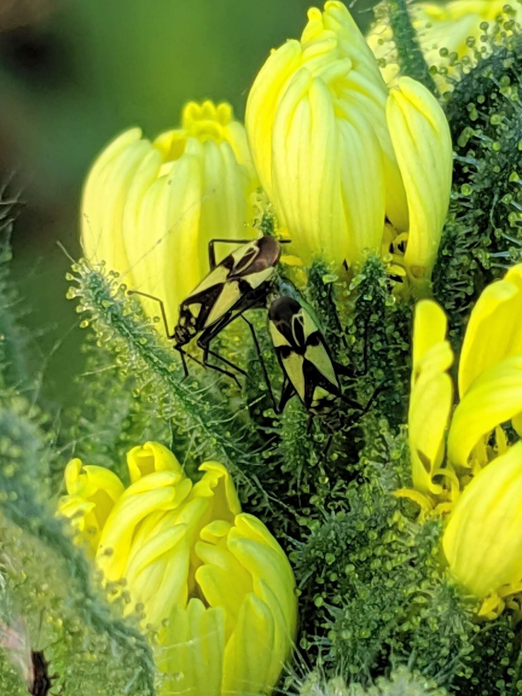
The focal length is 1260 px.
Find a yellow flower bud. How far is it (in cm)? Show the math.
Position in the image: (350, 150)
Opposite edges: (294, 41), (421, 292)
Apparent size = √((421 - 294)² + (292 - 41)²) = 281 px
Physical size ≈ 1.3 cm
Distance = focal length · physical size / apparent size = 1260 · 1.3 / 281 = 5.8 cm
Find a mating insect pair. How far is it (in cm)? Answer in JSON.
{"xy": [283, 323], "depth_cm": 5.8}
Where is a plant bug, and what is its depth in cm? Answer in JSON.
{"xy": [224, 297], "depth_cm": 6.1}
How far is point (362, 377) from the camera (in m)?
0.058
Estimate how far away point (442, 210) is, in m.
0.058
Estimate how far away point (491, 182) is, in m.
0.056
